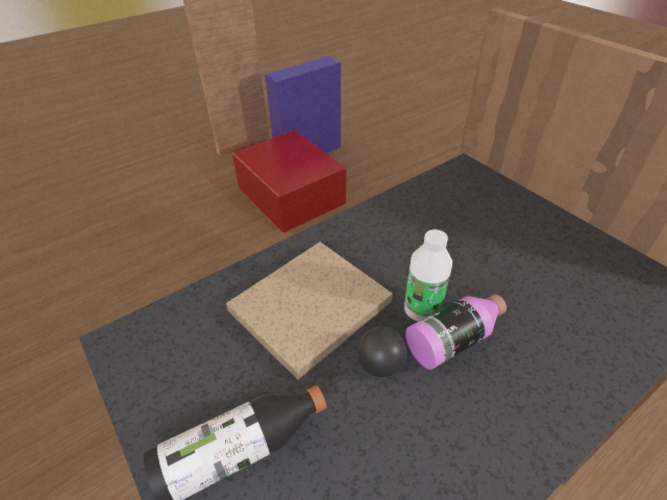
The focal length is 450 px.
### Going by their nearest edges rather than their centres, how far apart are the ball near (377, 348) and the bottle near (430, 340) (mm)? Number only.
16

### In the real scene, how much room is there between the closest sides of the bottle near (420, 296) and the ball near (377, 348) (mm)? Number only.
64

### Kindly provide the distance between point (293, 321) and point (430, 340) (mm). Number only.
201

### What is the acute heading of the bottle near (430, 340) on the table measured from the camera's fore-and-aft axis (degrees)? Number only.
60

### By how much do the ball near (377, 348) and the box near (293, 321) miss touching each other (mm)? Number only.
32

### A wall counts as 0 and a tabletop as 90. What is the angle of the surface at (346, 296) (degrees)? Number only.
90

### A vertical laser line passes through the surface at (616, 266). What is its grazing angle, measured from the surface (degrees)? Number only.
90

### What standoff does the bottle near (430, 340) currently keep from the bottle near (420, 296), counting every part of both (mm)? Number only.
10

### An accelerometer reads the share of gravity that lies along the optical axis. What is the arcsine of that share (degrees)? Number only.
44

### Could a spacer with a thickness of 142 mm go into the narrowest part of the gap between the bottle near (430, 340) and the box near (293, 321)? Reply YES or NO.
NO

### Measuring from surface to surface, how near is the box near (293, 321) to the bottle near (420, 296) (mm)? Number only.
20

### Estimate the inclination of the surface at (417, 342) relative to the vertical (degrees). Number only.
0

